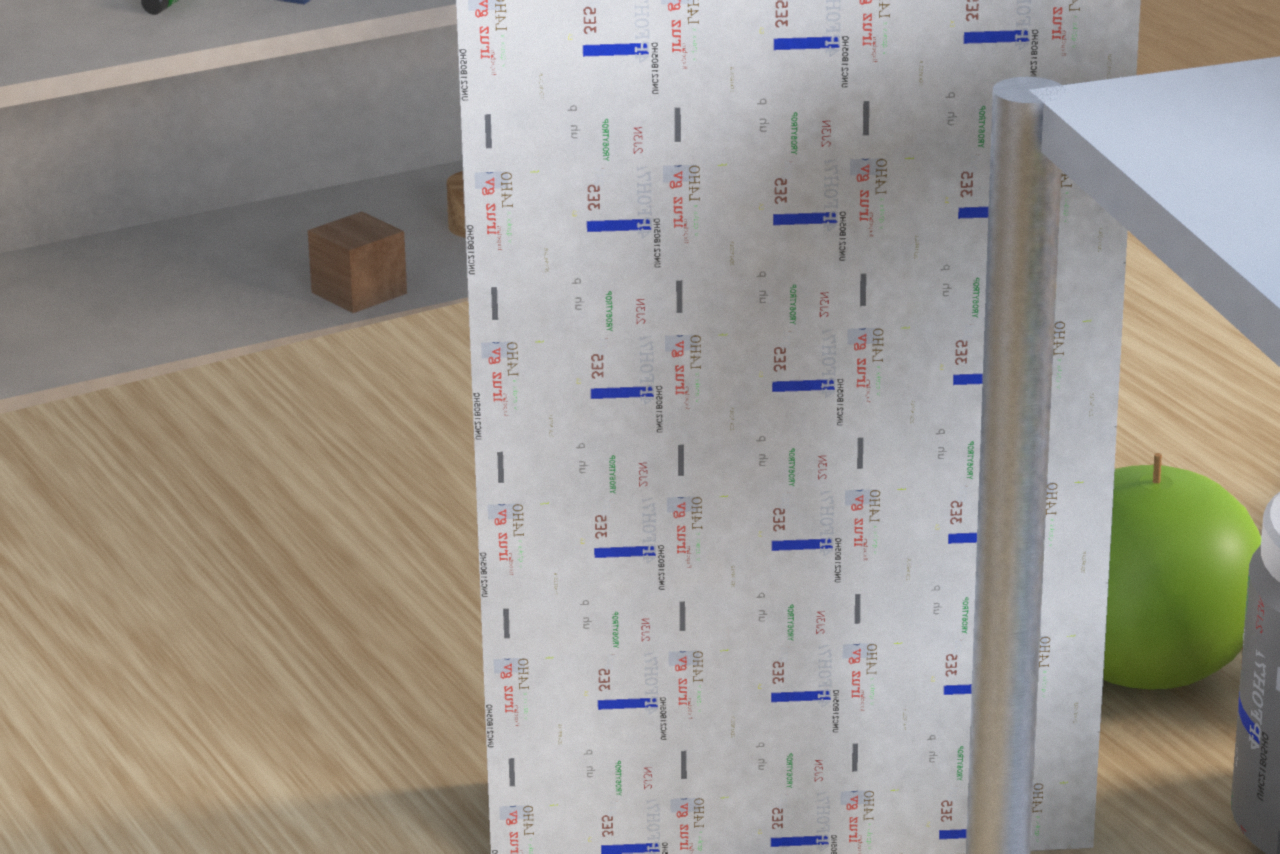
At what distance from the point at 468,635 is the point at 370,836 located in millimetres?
127

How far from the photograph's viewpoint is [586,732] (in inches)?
40.95

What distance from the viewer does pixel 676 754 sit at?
104.6cm

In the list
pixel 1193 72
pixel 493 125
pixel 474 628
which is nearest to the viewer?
pixel 1193 72

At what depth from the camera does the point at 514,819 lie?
1.053 m

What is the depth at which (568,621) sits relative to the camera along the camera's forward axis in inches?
40.24

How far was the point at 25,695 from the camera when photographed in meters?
1.162

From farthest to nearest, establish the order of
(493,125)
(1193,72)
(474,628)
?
(474,628), (493,125), (1193,72)

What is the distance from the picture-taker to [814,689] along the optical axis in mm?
1038

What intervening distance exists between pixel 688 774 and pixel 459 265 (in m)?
1.121

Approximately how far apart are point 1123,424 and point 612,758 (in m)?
0.362

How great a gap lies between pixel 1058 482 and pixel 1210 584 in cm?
12.7

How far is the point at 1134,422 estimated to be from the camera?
1.332 m

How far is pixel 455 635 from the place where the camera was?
1.194 meters

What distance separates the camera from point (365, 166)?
2.265m

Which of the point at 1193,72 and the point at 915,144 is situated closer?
the point at 1193,72

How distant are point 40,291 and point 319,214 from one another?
0.655ft

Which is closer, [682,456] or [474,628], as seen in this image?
[682,456]

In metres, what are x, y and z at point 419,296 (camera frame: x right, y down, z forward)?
(-0.136, -0.080, 2.103)

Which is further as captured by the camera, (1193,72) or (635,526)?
(635,526)

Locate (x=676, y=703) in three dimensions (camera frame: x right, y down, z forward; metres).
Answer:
(0.011, 0.084, 1.037)

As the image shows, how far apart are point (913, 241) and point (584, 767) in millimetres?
198

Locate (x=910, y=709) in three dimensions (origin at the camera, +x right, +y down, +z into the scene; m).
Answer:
(0.083, 0.086, 1.043)
